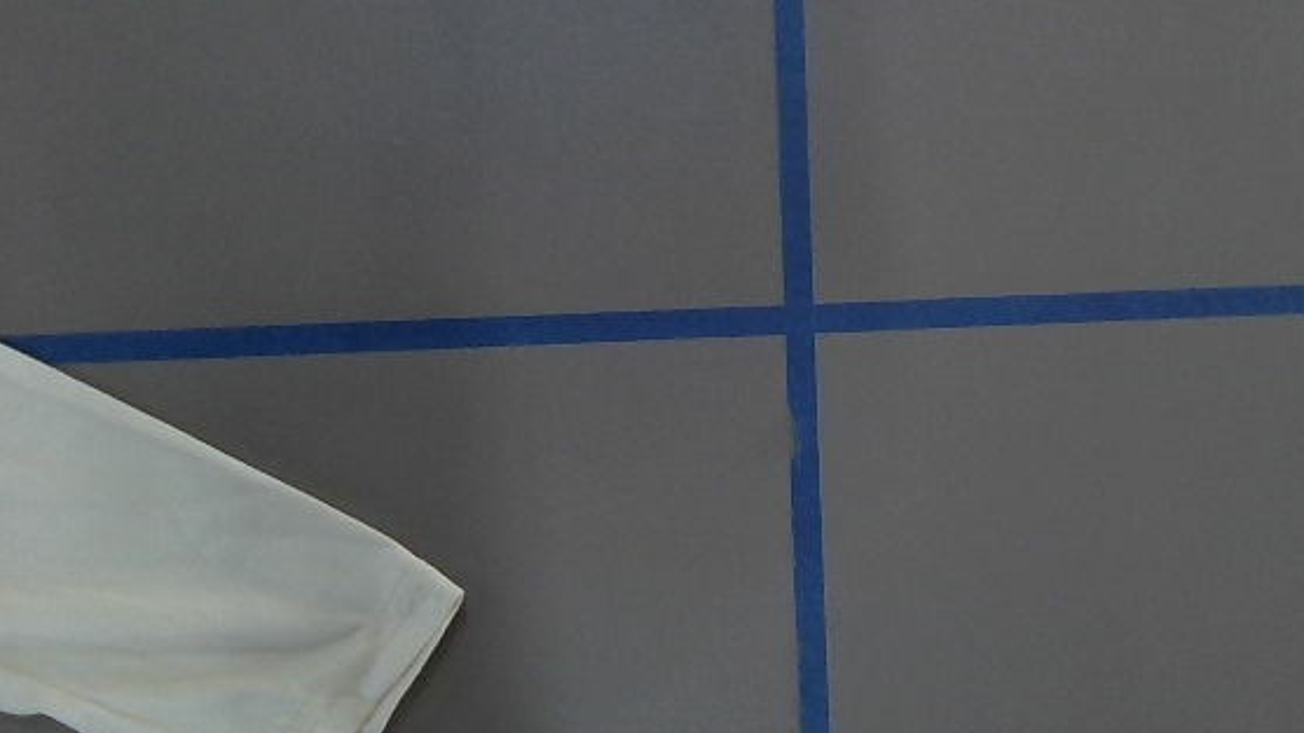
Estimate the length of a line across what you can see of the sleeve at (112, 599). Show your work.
True size ≈ 10.0 cm
Edge pixels: (54, 719), (191, 437)
Size in pixels = sqrt((191 - 54)^2 + (719 - 437)^2) = 314 px
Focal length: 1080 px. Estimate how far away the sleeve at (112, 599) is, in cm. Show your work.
Distance from the camera = focal length * true size / size in pixels = 1080 * 10.0 / 314 = 34.4 cm
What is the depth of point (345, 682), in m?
0.349
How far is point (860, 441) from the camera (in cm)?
36.1
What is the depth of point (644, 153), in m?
0.358
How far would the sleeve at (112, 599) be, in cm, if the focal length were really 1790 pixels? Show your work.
Distance from the camera = focal length * true size / size in pixels = 1790 * 10.0 / 314 = 57.0 cm
